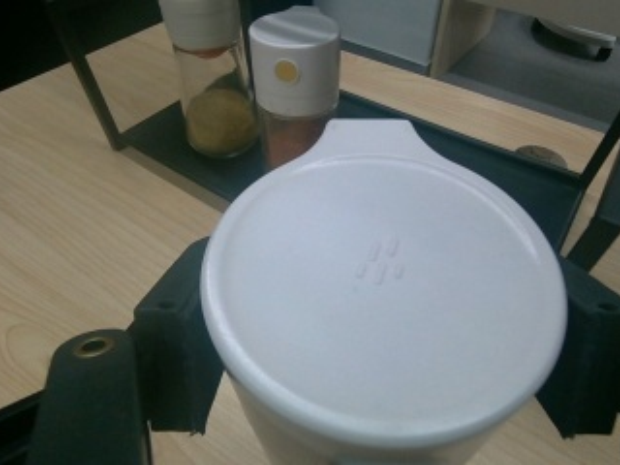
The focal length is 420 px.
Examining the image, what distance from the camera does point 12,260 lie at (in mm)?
344

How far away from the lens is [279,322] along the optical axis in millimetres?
65

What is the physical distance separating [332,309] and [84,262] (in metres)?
0.329

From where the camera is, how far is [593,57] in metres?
1.840

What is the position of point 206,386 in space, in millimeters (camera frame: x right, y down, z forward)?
(-19, 28, 77)

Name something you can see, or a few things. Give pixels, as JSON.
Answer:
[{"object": "glass spice jar", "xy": [382, 320]}]

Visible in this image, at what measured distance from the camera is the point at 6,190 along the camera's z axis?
1.315 ft

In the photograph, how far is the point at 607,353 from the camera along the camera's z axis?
67 mm

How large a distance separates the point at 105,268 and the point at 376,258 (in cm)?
31.5

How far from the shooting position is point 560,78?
5.677ft

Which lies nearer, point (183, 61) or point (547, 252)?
point (547, 252)

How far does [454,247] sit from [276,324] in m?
0.034

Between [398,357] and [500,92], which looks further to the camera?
[500,92]

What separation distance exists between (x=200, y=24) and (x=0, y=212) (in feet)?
0.809

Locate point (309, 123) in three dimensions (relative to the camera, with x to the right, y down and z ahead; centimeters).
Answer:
(0.0, -7.7, 29.7)

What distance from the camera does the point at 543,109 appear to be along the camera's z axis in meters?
1.581

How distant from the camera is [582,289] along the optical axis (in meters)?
0.073

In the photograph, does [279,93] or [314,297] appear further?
[279,93]
